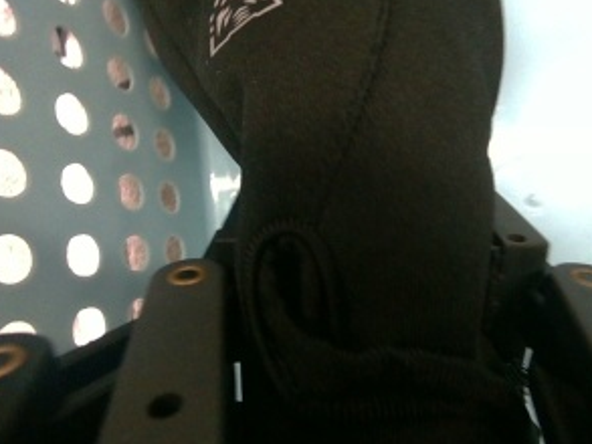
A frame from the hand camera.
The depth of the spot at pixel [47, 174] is 9.5 cm.
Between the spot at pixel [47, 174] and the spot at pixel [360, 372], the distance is 7.6 cm.
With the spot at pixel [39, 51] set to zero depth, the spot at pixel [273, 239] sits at -2.9 cm.
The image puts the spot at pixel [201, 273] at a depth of 7.9 cm.
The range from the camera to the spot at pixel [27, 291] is 8.8 cm.
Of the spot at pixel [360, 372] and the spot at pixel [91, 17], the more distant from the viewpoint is the spot at pixel [91, 17].
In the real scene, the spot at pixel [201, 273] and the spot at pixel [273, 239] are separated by 1.8 cm, point to point.
